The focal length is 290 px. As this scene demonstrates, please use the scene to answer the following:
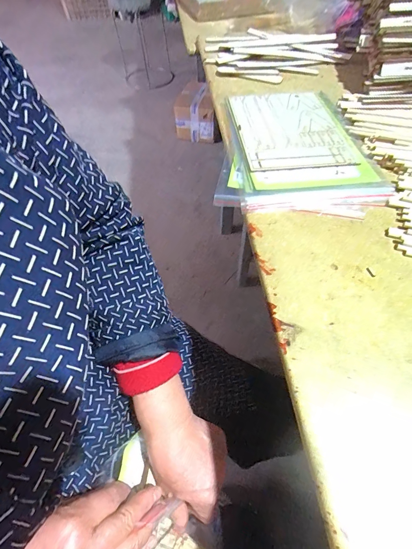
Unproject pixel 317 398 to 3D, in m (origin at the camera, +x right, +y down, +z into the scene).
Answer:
(0.078, 0.087, 0.204)

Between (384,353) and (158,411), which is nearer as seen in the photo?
(384,353)

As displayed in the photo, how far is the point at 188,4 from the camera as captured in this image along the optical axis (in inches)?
27.91

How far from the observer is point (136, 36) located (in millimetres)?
1982

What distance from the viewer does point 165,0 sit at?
78.70 inches

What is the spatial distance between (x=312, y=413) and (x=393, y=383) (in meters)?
0.064

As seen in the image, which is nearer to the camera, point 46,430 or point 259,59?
point 46,430

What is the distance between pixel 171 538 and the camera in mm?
311

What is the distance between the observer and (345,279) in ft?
0.855

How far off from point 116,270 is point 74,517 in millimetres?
203

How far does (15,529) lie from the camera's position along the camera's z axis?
124 millimetres

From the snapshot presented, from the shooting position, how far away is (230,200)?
0.317 metres

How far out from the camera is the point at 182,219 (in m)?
1.395

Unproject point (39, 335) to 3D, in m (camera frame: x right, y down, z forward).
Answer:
(-0.081, 0.030, 0.141)

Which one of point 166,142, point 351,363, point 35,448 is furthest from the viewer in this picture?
point 166,142

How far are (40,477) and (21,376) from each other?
49 mm

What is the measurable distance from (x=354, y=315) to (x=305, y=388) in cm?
7.6

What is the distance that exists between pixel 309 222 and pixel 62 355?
0.839 ft

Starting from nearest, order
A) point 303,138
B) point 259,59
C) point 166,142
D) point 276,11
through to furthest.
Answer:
1. point 303,138
2. point 259,59
3. point 276,11
4. point 166,142

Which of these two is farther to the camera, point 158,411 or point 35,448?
point 158,411

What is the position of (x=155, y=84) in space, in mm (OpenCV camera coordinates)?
(-326, -1219, 1867)

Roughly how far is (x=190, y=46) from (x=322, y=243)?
579 millimetres

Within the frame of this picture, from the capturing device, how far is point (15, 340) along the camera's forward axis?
13.3 centimetres
